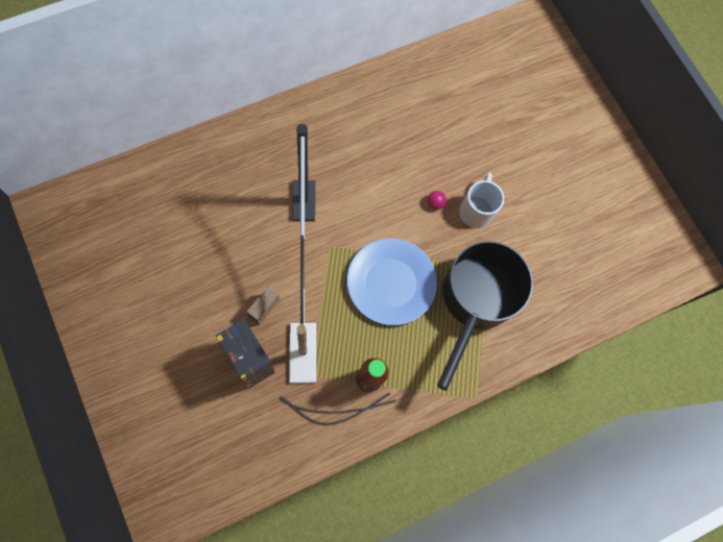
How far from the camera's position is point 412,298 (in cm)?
136.3

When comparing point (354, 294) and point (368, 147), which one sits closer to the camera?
point (354, 294)

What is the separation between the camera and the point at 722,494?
986mm

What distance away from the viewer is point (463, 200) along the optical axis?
4.615ft

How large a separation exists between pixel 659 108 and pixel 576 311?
0.492m

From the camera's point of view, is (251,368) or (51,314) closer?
(251,368)

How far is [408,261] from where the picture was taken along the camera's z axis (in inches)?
54.53

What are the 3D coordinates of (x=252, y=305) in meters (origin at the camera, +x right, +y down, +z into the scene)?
(-0.222, 0.072, 1.280)

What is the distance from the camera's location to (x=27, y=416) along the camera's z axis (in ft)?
3.264

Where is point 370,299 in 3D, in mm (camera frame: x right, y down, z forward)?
(20, 62, 1354)

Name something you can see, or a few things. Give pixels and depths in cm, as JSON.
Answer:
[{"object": "plate", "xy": [391, 281], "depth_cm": 137.1}, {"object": "box", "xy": [245, 353], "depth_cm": 115.0}, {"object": "bottle", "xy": [371, 374], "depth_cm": 115.2}]

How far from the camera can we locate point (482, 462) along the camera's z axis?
210.2 centimetres

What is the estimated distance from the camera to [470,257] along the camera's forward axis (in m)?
1.400

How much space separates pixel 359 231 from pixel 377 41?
1.504ft

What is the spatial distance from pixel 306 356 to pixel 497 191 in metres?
0.546

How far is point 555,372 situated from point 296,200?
126.5 cm

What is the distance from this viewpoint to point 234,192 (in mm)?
1409

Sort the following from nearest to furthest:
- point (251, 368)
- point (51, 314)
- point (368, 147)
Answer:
point (251, 368)
point (51, 314)
point (368, 147)
